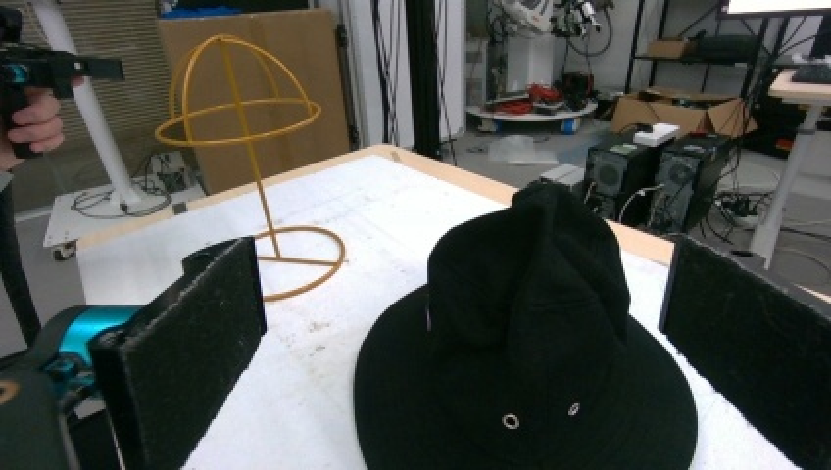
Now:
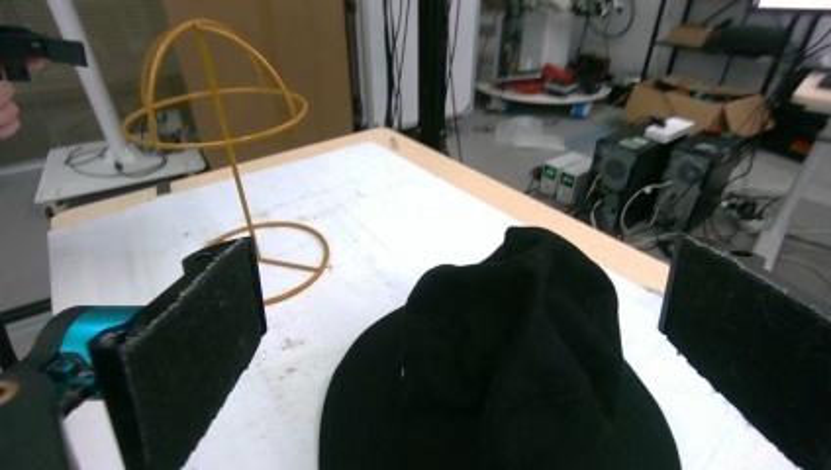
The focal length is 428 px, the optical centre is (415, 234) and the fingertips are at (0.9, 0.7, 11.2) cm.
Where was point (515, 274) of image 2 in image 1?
[525, 213]
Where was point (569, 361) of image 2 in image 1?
[580, 280]
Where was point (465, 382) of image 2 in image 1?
[488, 321]
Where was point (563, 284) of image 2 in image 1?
[569, 229]
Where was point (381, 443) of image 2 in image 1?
[413, 396]
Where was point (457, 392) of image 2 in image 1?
[481, 331]
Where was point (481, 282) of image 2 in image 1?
[494, 227]
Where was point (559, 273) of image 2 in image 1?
[565, 218]
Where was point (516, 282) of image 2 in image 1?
[526, 221]
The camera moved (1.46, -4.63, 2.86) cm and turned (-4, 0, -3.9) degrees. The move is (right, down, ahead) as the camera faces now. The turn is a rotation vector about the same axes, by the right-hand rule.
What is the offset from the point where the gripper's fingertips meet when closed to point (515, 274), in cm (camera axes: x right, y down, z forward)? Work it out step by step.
Match in image 1: (525, 213)
Lens distortion: small
Without the rotation = (525, 213) rotated by (4, 0, 3.9) degrees = (528, 191)
Disparity in y = 191 - 274 = -83 px
Pixels from centre = 191 - 234 = -43 px
Depth = (focal length * move down - pixels from centre * move ahead) / disparity = (428 * (-4.63) - (-43) * 2.86) / (-83) = (-1981.64 - (-122.98)) / (-83) = -1858.66 / (-83) = 22.4 cm
Right of the camera = (x - centre x) * depth / focal length = (515 - 415) * 22.4 / 428 = 5.2 cm
Down from the camera = (y - centre y) * depth / focal length = (274 - 234) * 22.4 / 428 = 2.1 cm
From the fingertips = (right, down, depth) - fingertips = (5.2, 2.1, 22.4) - (0.9, 0.7, 11.2) = (4.3, 1.4, 11.2) cm
If I closed now, would that point be between the fingertips? no
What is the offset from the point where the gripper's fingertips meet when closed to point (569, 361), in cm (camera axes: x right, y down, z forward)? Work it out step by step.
Match in image 1: (580, 280)
Lens distortion: small
Without the rotation = (580, 280) rotated by (4, 0, 3.9) degrees = (577, 261)
Disparity in y = 261 - 361 = -100 px
Pixels from centre = 261 - 234 = 27 px
Depth = (focal length * move down - pixels from centre * move ahead) / disparity = (428 * (-4.63) - 27 * 2.86) / (-100) = (-1981.64 - 77.22) / (-100) = -2058.86 / (-100) = 20.6 cm
Right of the camera = (x - centre x) * depth / focal length = (569 - 415) * 20.6 / 428 = 7.4 cm
Down from the camera = (y - centre y) * depth / focal length = (361 - 234) * 20.6 / 428 = 6.1 cm
From the fingertips = (right, down, depth) - fingertips = (7.4, 6.1, 20.6) - (0.9, 0.7, 11.2) = (6.5, 5.4, 9.4) cm
If I closed now, would that point be between the fingertips? no
